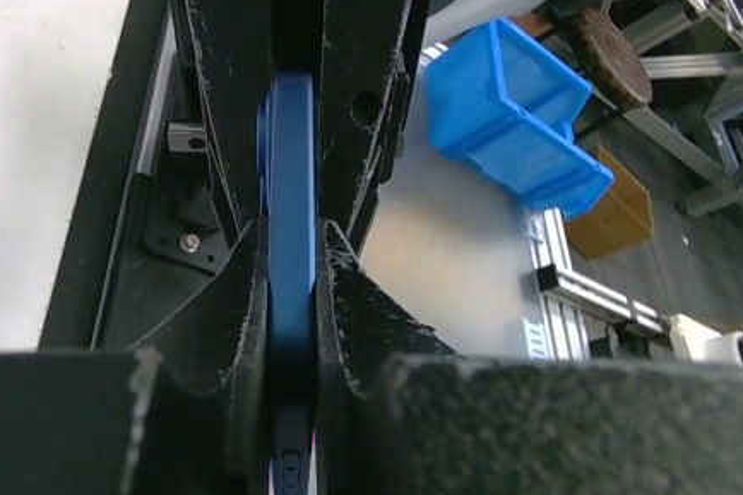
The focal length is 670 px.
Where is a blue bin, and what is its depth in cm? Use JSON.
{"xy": [505, 101], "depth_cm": 69.8}
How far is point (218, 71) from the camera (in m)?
0.161
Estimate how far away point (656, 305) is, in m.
2.862
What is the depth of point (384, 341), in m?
0.081
